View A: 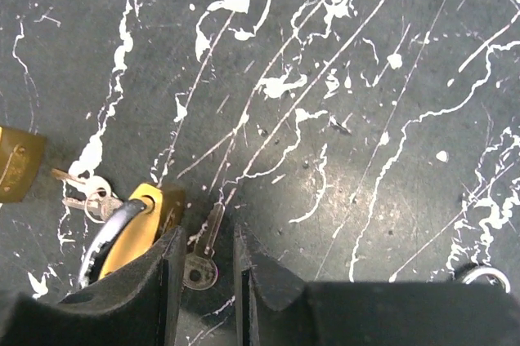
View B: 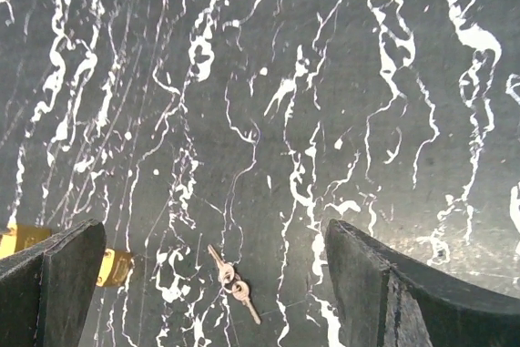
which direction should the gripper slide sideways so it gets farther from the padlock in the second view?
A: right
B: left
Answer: A
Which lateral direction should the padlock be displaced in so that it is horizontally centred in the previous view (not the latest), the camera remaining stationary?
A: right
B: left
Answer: A
